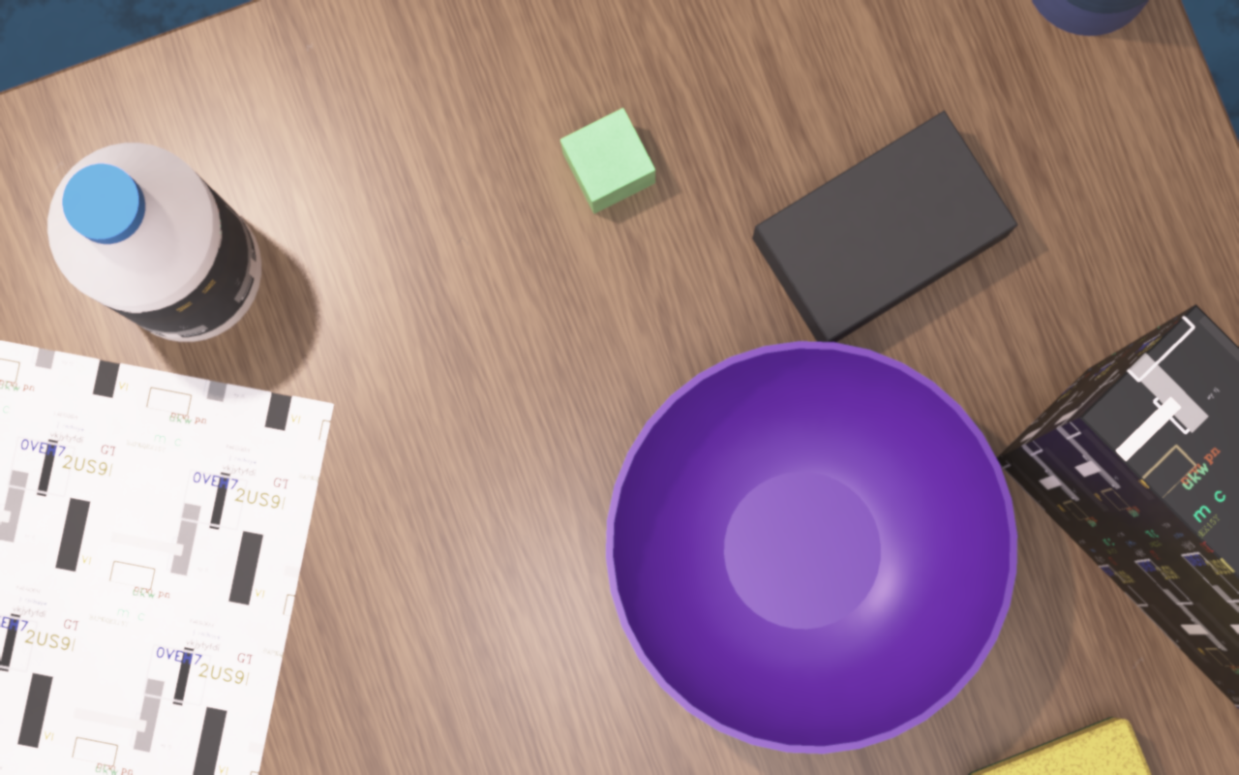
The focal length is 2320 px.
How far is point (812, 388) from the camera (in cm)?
103.9
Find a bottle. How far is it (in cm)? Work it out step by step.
Position in the image: (154, 242)
Opposite edges: (99, 301), (209, 187)
Size in the image = sqrt((209 - 99)^2 + (301 - 187)^2) = 158 px
Actual size ≈ 6.5 cm
Depth = focal length * actual size / size in the image = 2320 * 6.5 / 158 = 95.4 cm
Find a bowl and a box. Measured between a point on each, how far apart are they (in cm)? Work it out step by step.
Bowl: pixel (811, 547), depth ≈ 105.6 cm
Box: pixel (884, 230), depth ≈ 103.8 cm
Gap in the image plane ≈ 14.6 cm
Depth gap = 105.6 - 103.8 = 1.8 cm
Distance = sqrt(gap in the image plane^2 + depth gap^2) = sqrt(14.6^2 + 1.8^2) = 14.7 cm
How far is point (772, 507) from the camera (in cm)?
105.8
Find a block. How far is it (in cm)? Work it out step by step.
Position in the image: (608, 161)
Opposite edges: (590, 124), (626, 197)
Size in the image = sqrt((626 - 590)^2 + (197 - 124)^2) = 81 px
Actual size ≈ 3.7 cm
Depth = focal length * actual size / size in the image = 2320 * 3.7 / 81 = 106.0 cm
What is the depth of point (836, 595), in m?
1.054
